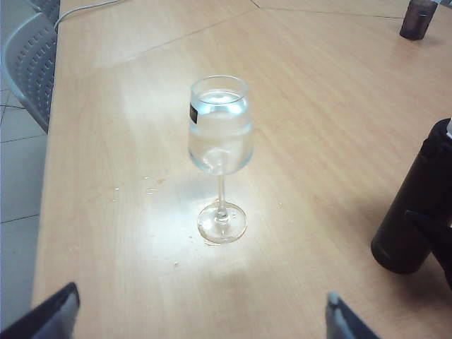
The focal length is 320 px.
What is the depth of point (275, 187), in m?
0.53
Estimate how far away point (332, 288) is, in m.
0.40
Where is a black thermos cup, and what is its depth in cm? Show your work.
Pixel: (422, 13)
Endpoints: (406, 12), (429, 22)
Apparent size = √((429 - 406)² + (22 - 12)²) = 25 px
Physical size ≈ 7.2 cm
Depth = focal length · physical size / apparent size = 320 · 7.2 / 25 = 92.2 cm
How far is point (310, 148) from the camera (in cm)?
60.0
